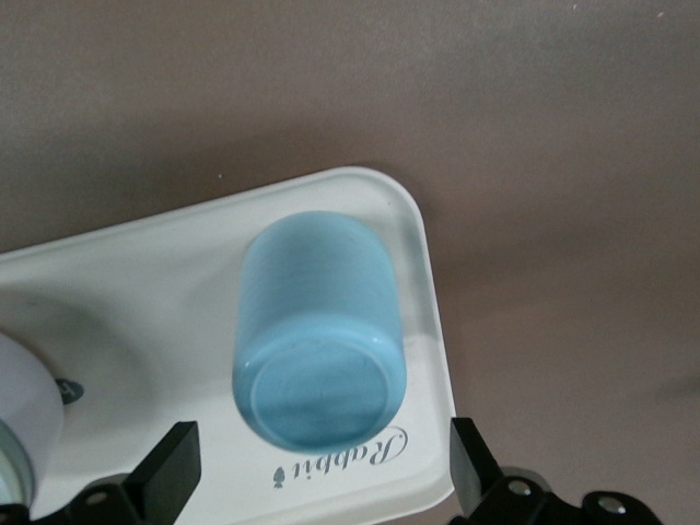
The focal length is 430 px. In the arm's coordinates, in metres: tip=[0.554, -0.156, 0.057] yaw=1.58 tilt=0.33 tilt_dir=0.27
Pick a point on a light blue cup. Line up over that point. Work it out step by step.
Light blue cup: at (319, 369)
Where the gripper would land: (326, 427)
Offset right in the image: about -0.002 m
Offset up in the image: about 0.042 m
Image right, in the arm's axes = (cos(yaw), sin(yaw)) = (cos(1.58), sin(1.58)) = (-0.009, 1.000)
Image up, in the arm's axes = (-sin(yaw), cos(yaw)) = (-1.000, -0.009)
Move = offset right * image right + offset up * image up = -0.002 * (-0.009, 1.000) + 0.042 * (-1.000, -0.009) = (-0.042, -0.002) m
Target = tip + move = (0.554, -0.156) + (-0.042, -0.002) = (0.512, -0.158) m
Length of the move = sqrt((-0.042)^2 + (-0.002)^2) = 0.042 m
Already lined up (within 0.02 m)? 0.042 >= 0.02, so no
